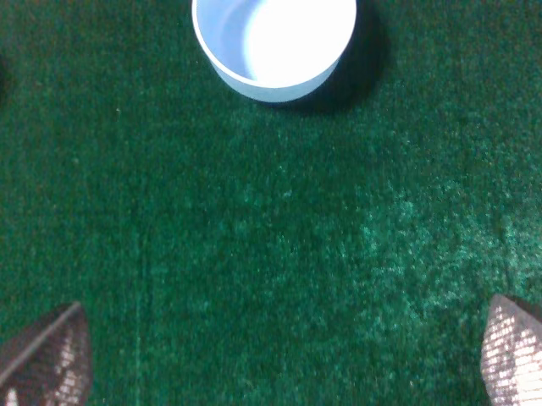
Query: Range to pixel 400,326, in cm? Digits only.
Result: 39
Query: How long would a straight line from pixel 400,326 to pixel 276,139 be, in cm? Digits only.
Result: 17
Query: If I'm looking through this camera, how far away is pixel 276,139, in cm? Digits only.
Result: 41
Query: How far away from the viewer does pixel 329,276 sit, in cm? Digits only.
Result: 39
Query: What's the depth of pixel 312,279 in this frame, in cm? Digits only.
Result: 39
